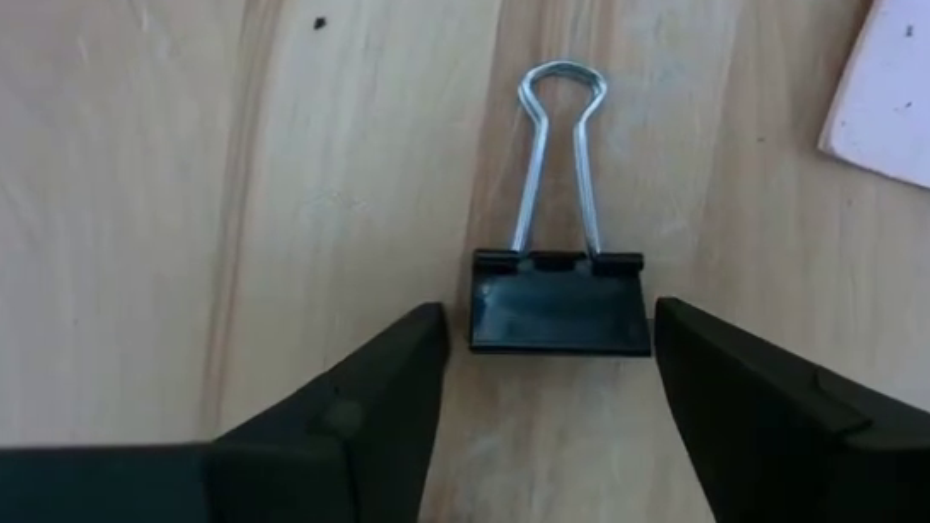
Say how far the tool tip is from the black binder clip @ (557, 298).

About 0.5 in from the black binder clip.

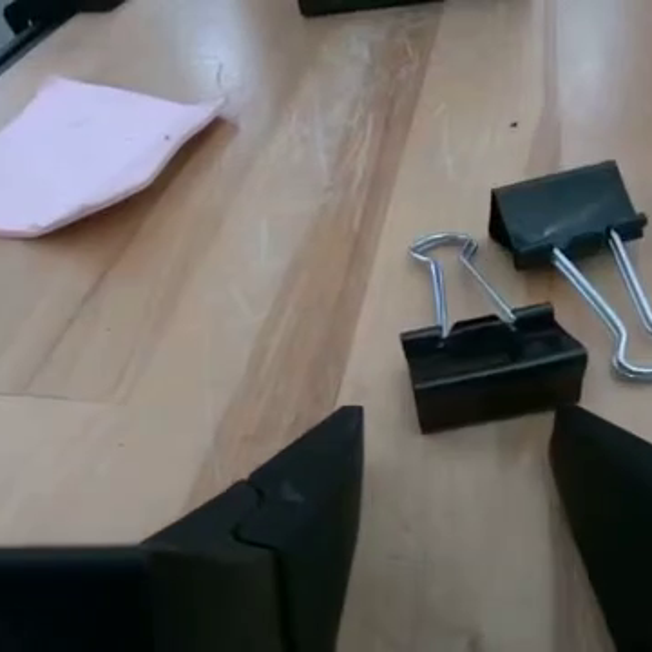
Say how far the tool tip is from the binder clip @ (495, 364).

About 0.5 in from the binder clip @ (495, 364).

